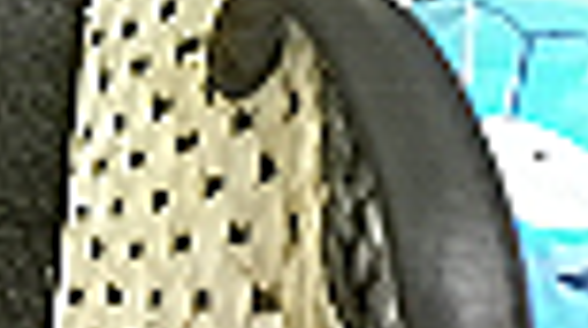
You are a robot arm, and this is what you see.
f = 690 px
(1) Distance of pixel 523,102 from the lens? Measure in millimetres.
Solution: Around 229 mm
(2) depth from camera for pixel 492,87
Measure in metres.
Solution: Around 0.23 m
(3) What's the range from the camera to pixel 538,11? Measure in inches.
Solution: Around 9 in
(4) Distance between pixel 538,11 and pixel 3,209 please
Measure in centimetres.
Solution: Around 21 cm
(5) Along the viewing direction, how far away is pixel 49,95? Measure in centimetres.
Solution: Around 29 cm
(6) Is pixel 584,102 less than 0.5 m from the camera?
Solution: Yep
